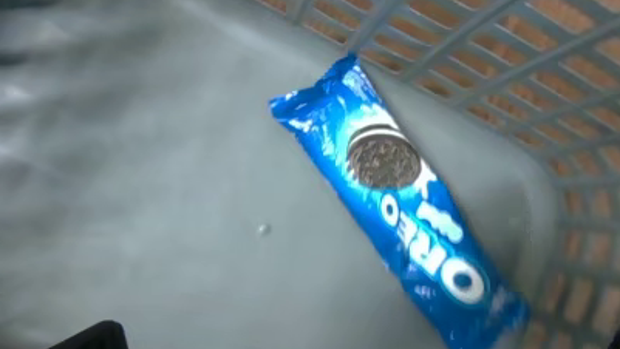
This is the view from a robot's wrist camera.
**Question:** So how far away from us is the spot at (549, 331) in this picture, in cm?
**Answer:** 29.6

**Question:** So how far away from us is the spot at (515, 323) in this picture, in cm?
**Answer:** 30.8

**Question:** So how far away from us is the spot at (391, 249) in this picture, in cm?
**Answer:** 29.5

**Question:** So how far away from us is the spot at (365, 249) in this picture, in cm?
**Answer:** 30.6

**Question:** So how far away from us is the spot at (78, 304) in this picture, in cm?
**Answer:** 28.3

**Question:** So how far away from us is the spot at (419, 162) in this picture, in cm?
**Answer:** 29.8

